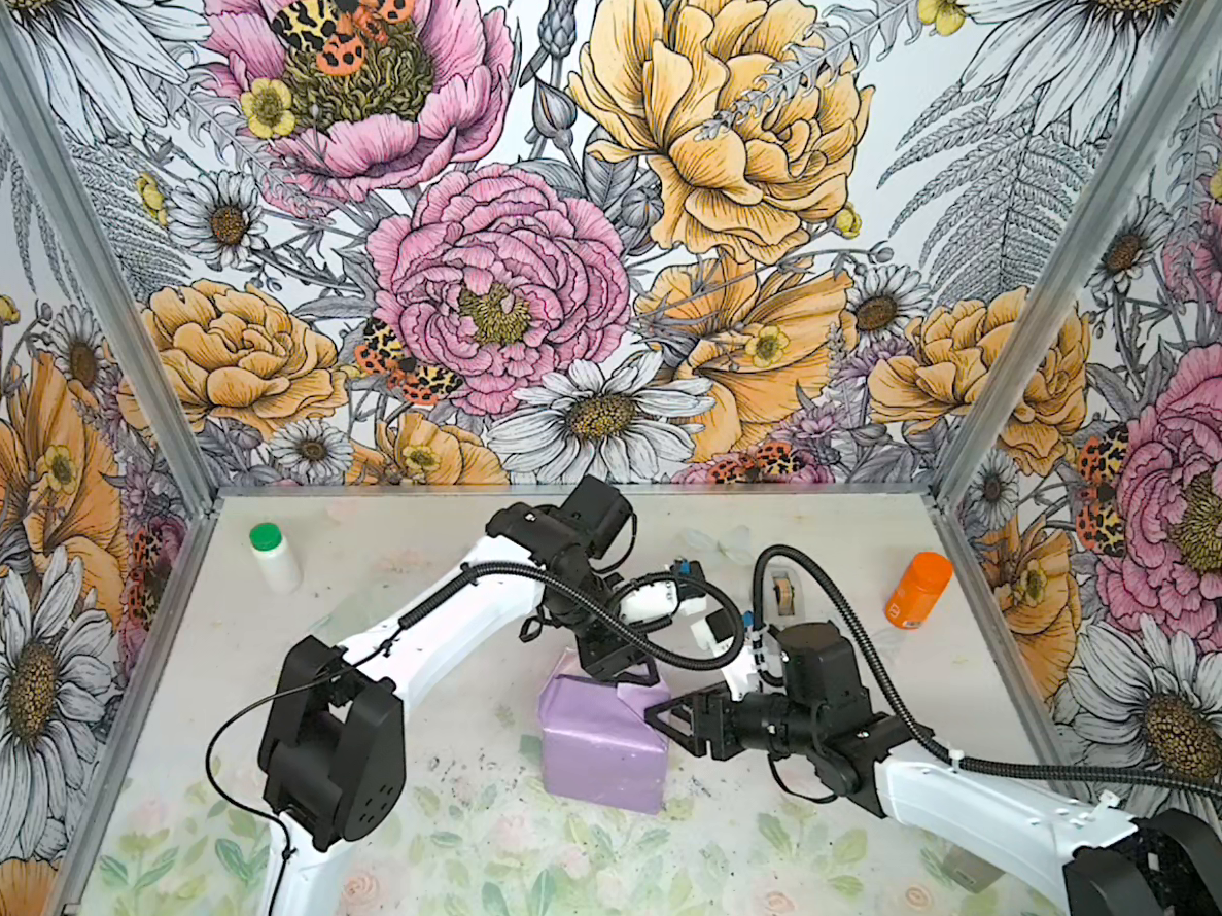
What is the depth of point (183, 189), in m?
0.93
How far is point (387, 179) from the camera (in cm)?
92.0
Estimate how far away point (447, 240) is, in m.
0.98
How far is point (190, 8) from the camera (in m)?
0.80
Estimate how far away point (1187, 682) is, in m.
0.82
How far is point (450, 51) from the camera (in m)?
0.82
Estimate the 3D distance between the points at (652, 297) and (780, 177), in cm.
20.6
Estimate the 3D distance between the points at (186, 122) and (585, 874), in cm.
94.7
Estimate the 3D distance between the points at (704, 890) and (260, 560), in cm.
69.3
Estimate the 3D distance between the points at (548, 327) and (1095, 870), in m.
0.85
